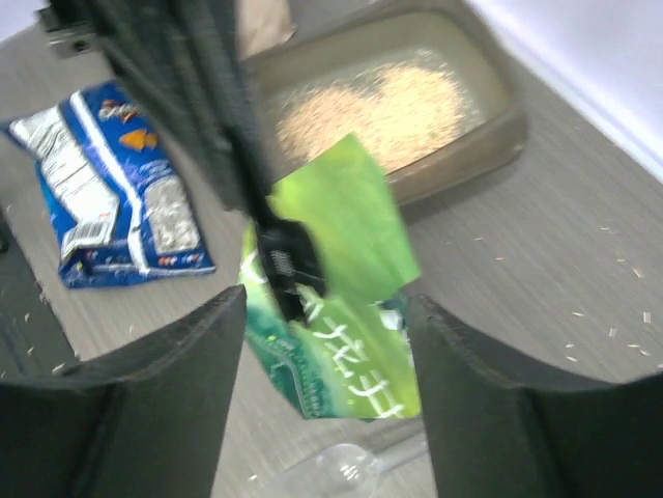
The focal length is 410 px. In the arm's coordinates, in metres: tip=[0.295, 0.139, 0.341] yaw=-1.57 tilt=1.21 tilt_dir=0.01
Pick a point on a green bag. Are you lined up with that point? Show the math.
Green bag: at (344, 367)
Going straight down, the gripper lands at: (326, 303)
Gap right in the image ≈ 0.006 m
Gap up in the image ≈ -0.016 m
Image right, in the arm's axes = (cos(yaw), sin(yaw)) = (cos(-1.57), sin(-1.57)) = (0.001, -1.000)
Image up, in the arm's axes = (-sin(yaw), cos(yaw)) = (1.000, 0.001)
Move = gap right · image right + gap up · image up = 0.006 · (0.001, -1.000) + (-0.016) · (1.000, 0.001) = (-0.016, -0.006) m
Goal = tip + move = (0.295, 0.139) + (-0.016, -0.006) = (0.279, 0.133) m
Length of the move = √((-0.016)² + (-0.006)²) = 0.017 m
Lined up (within 0.02 m)? 0.017 < 0.02, so yes
